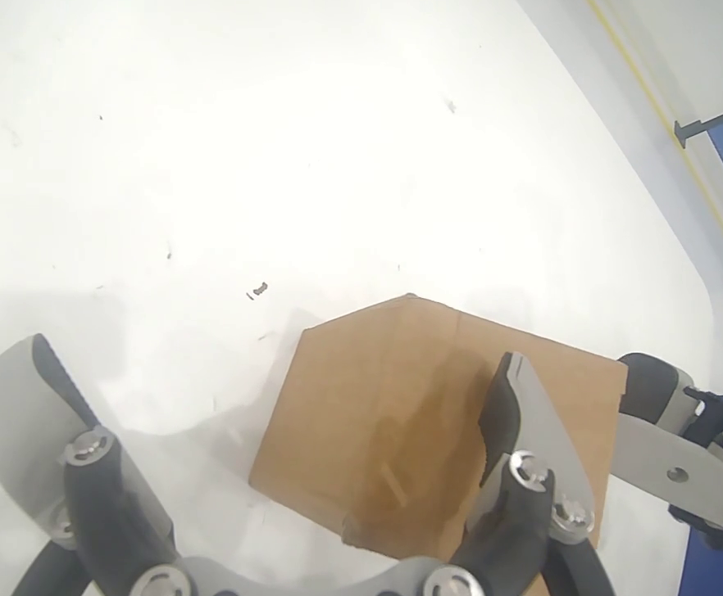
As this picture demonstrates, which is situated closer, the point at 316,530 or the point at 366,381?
the point at 366,381

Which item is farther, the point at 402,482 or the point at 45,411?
the point at 402,482

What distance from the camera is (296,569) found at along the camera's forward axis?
0.550 ft

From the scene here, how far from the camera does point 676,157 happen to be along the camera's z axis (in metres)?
2.64

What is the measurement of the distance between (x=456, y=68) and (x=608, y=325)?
25.5 centimetres

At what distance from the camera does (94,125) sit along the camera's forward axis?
15.9 centimetres

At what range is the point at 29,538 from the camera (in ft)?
0.38

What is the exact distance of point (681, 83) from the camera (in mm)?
2555

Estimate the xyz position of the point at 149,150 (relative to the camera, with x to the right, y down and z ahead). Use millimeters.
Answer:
(-94, -67, 171)

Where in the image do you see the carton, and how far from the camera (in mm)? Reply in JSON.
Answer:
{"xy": [393, 416], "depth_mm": 115}

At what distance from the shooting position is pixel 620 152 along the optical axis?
45.4 centimetres

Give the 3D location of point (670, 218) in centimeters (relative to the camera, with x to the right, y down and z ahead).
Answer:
(173.0, -44.0, 238.9)

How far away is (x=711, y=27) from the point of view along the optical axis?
7.438 ft

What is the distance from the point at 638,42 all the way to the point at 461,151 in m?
3.03

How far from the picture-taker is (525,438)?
9.1 cm

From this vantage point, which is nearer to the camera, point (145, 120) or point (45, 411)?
point (45, 411)

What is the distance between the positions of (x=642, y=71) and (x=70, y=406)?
334.1cm

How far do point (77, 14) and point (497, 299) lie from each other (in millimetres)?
285
